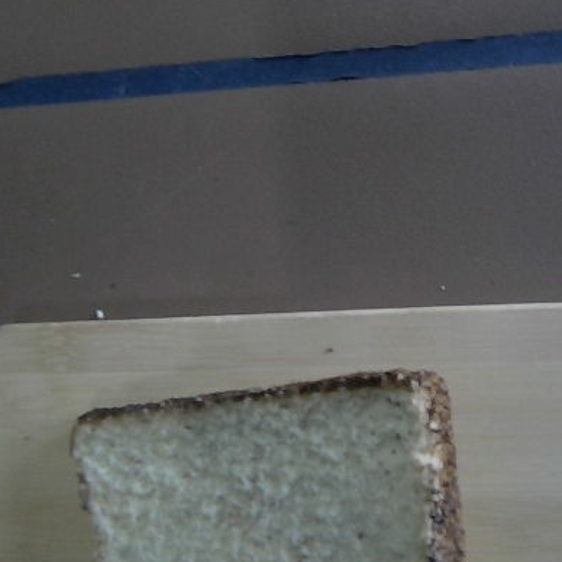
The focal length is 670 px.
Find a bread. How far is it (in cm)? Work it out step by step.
Pixel: (264, 516)
Endpoints: (96, 535), (460, 491)
Span in pixels = sqrt((460 - 96)^2 + (535 - 491)^2) = 367 px
True span ≈ 9.7 cm
Depth = focal length * true span / span in pixels = 670 * 9.7 / 367 = 17.7 cm
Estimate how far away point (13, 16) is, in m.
0.24
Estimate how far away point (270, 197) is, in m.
0.22
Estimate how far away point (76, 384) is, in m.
0.21
